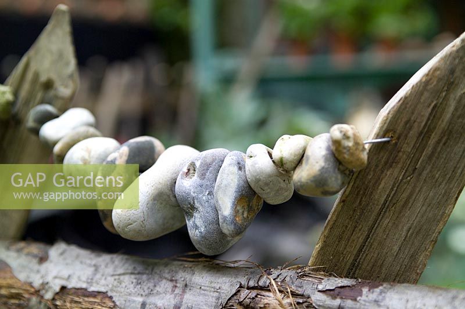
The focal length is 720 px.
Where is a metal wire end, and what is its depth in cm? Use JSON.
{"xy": [378, 140], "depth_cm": 41.1}
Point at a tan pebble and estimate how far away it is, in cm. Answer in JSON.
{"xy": [320, 170], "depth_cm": 40.1}
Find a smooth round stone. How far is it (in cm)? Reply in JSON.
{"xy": [203, 202], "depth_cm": 44.6}
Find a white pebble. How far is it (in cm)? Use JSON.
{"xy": [154, 199], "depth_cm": 47.0}
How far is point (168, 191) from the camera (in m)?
0.471
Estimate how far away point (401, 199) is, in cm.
42.3
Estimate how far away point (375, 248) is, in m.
0.433
